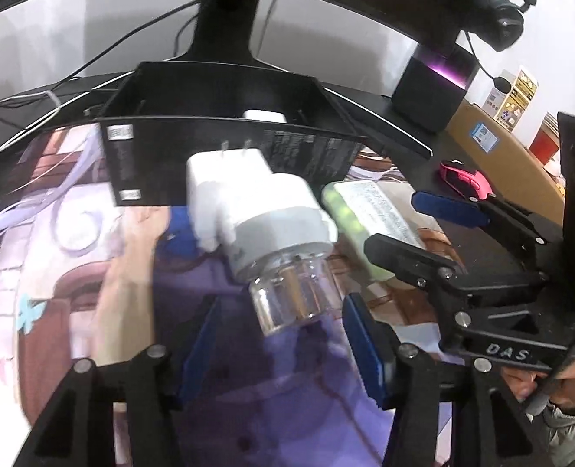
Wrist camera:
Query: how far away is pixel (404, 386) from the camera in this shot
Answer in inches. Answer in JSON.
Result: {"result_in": 2.5}
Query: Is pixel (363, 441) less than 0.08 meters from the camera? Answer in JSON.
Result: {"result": false}
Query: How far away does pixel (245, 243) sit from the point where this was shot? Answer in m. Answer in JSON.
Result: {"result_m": 0.128}
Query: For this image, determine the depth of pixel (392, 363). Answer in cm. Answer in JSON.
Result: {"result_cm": 7.2}
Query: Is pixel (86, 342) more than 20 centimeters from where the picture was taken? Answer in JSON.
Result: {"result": false}
